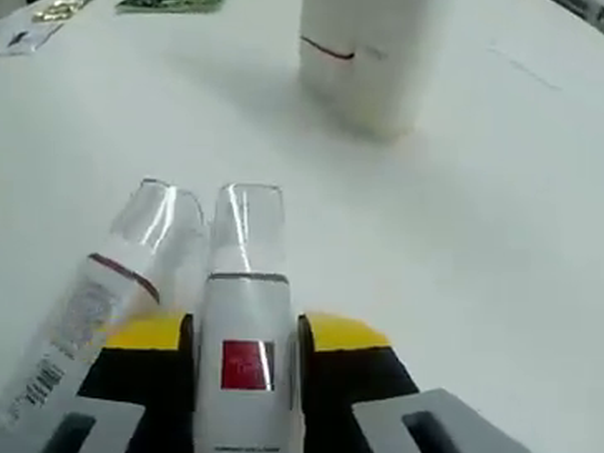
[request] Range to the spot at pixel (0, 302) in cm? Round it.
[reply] 11 centimeters
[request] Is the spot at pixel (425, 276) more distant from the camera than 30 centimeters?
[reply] No
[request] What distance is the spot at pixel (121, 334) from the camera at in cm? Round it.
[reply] 9 centimeters
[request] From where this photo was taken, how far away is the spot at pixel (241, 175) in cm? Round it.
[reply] 17 centimeters
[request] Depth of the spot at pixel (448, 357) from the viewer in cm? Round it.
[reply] 13 centimeters
